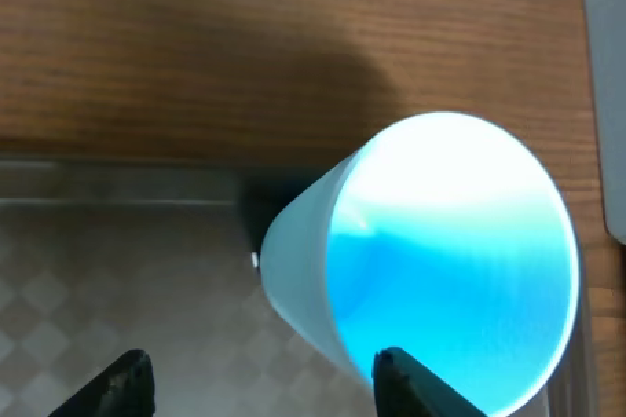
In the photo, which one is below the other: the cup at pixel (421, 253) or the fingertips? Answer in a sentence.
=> In the photo, the fingertips are below the cup at pixel (421, 253).
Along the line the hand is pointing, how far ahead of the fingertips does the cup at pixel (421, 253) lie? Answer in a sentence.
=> Looking down the gripper's axis, the fingertips are behind the cup at pixel (421, 253) by 2.6 in.
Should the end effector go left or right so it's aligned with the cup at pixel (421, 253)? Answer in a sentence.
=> To bring the tool in line with the cup at pixel (421, 253), nudge it right.
